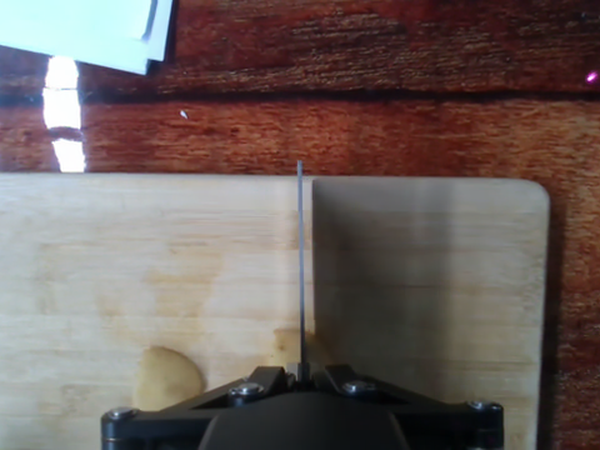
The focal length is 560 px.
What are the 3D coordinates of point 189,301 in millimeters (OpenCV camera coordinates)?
(-61, 42, 313)

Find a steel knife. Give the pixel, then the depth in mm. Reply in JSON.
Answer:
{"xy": [300, 261], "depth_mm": 305}

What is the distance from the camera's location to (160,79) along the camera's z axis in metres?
0.32

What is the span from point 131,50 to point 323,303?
0.17 meters

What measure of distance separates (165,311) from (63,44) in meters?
0.16

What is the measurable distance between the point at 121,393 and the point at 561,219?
0.865ft

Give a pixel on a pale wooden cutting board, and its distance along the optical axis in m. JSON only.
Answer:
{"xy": [74, 275], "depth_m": 0.317}

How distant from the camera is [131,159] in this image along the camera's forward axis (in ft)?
1.06

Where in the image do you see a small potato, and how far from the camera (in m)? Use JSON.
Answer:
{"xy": [289, 343], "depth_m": 0.306}

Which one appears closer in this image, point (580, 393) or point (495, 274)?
point (495, 274)

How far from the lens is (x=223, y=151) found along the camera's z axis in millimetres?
320

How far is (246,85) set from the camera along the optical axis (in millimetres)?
315

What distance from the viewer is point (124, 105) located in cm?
32.2

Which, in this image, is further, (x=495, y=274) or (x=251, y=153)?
(x=251, y=153)

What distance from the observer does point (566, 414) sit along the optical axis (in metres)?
0.32

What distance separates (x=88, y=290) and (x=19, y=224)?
0.05m

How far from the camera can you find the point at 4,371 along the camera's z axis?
0.33 metres

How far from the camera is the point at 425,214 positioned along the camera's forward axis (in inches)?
11.72

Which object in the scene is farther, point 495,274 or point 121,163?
point 121,163

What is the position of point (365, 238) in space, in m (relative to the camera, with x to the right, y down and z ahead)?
(0.035, 0.007, 0.302)
